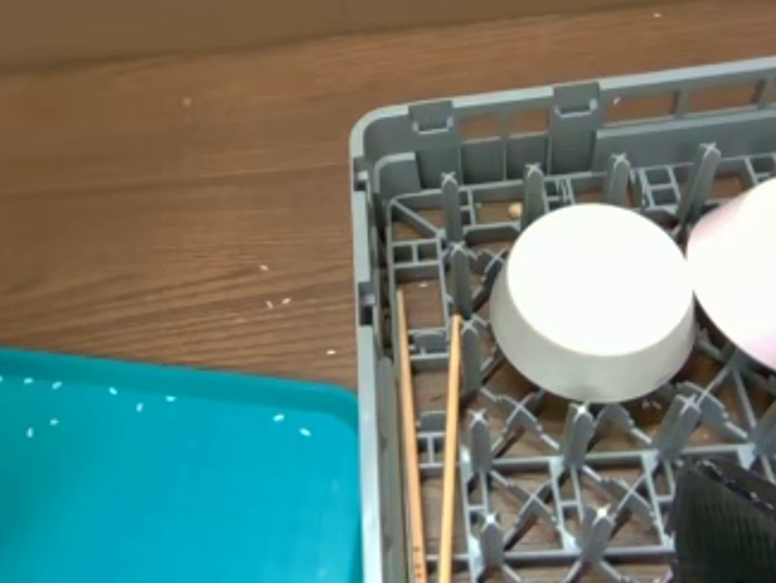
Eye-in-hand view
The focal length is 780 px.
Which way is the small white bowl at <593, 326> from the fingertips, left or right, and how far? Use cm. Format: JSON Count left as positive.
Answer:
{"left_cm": -15.2}
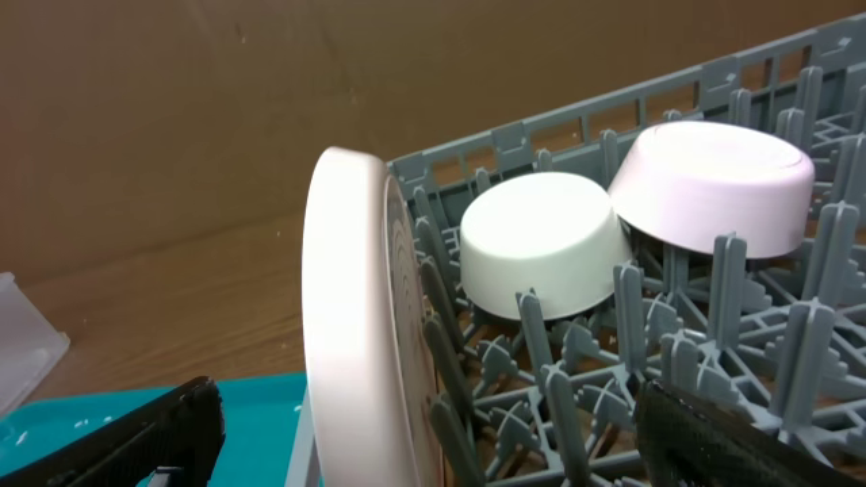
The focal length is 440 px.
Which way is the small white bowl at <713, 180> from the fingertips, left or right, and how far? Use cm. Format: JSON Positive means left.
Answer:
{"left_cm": -15.9}
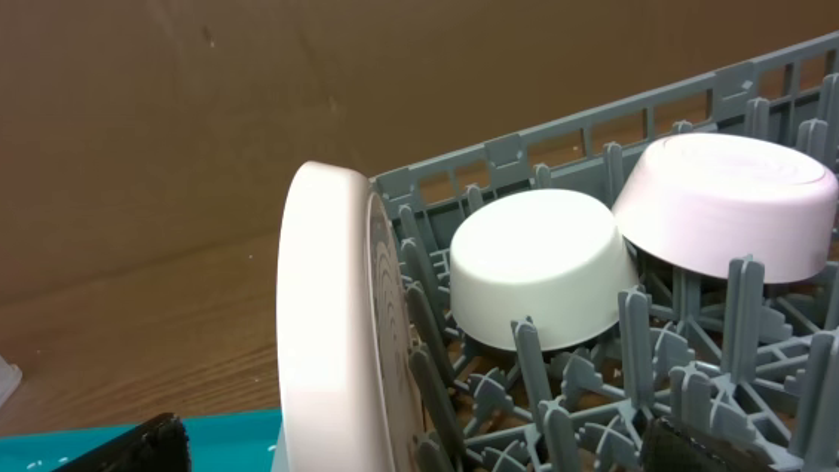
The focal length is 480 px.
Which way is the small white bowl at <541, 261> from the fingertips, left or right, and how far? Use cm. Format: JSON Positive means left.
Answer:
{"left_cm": -6.6}
